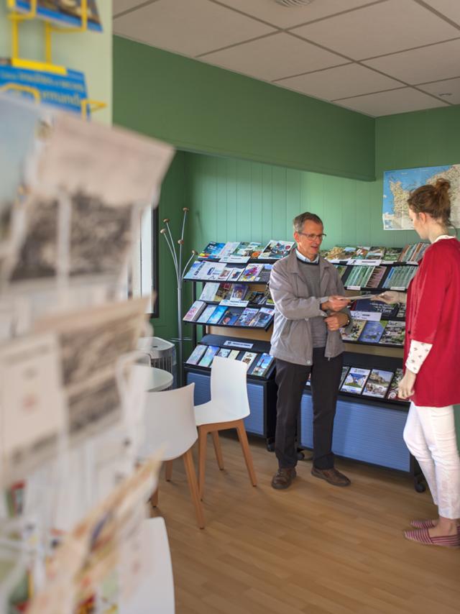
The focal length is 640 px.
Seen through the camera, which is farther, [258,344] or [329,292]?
[258,344]

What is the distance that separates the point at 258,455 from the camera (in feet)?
16.7

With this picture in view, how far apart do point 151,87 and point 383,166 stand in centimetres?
245

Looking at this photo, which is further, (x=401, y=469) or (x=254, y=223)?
(x=254, y=223)

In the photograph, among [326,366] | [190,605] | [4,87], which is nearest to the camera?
[4,87]

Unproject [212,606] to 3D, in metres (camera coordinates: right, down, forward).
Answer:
(-0.08, 1.35, 2.87)

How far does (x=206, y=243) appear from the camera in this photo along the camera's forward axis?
6668 mm

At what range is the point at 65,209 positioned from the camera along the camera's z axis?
73cm

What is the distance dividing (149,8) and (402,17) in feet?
4.13

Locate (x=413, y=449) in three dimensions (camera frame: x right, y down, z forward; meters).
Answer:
(0.99, 0.77, 3.43)

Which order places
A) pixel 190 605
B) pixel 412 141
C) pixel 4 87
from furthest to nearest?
pixel 412 141 > pixel 190 605 > pixel 4 87

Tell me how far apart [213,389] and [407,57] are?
249 cm

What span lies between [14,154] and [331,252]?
4812mm

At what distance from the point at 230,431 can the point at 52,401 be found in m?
5.14

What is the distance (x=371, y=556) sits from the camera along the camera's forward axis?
3.36 meters

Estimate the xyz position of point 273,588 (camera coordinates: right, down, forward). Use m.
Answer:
(0.21, 1.34, 3.03)

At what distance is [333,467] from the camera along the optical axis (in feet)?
15.0

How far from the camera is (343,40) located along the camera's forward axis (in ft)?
11.6

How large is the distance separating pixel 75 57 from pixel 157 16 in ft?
7.31

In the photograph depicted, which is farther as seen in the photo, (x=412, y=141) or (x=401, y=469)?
(x=412, y=141)

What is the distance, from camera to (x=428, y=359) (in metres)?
3.27

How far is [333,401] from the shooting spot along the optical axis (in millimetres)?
4473

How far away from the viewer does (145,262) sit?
6.62m
